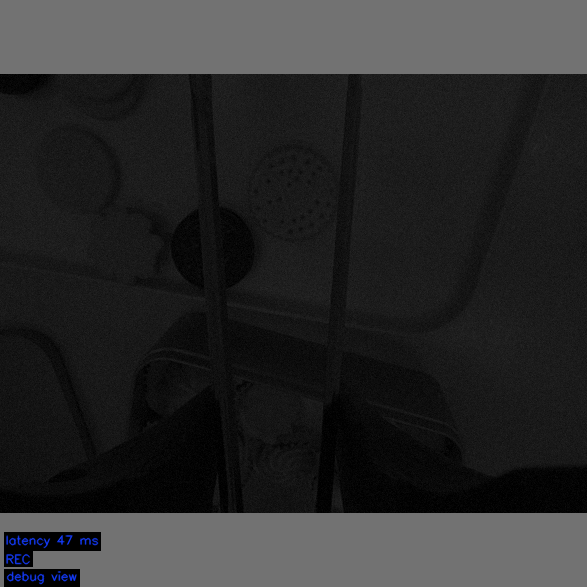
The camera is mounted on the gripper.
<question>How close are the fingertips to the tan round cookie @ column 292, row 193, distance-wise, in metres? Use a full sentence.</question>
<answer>From the end effector fingertips to the tan round cookie @ column 292, row 193 it is 0.123 metres.</answer>
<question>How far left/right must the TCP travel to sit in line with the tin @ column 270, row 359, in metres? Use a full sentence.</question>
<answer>The horizontal offset in the image from the tool tip to the tin @ column 270, row 359 is 0.007 metres left.</answer>
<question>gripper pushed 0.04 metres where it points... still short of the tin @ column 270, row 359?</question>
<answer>Yep</answer>
